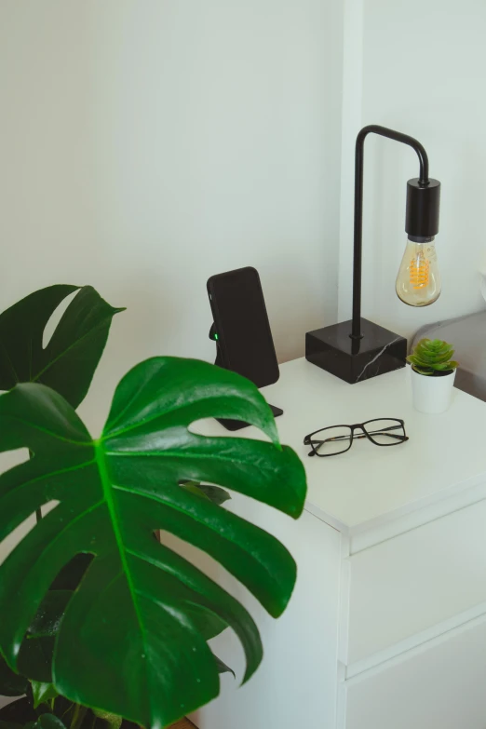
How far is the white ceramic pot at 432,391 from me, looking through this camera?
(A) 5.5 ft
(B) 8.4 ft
A
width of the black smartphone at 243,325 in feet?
0.2 ft
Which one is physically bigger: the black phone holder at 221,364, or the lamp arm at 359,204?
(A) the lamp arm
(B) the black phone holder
A
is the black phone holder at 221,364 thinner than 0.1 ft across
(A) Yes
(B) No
B
